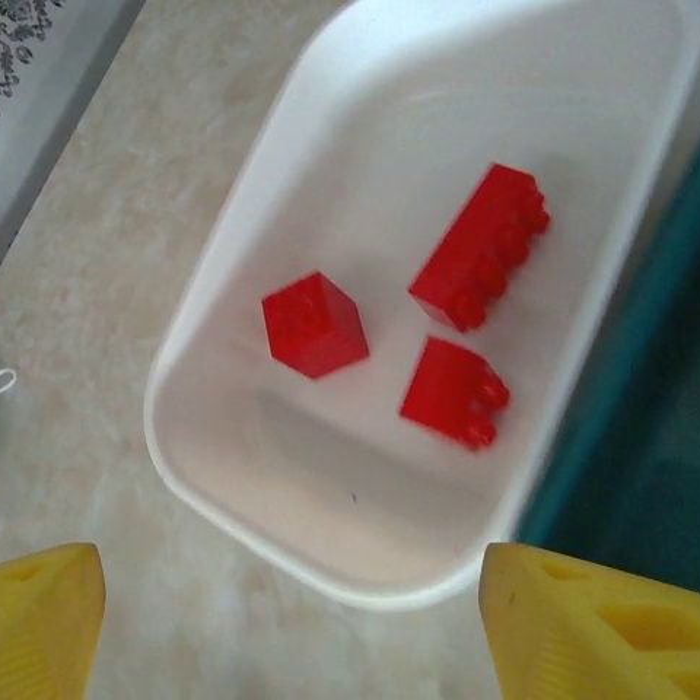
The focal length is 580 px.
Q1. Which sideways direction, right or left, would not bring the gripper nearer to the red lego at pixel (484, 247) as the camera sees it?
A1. Left

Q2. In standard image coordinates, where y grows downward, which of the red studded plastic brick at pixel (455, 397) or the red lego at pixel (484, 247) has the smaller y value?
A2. The red lego

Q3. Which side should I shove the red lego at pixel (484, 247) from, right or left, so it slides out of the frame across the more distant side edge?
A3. Right

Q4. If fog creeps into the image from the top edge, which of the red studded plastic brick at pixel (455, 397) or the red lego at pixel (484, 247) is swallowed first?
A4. The red lego

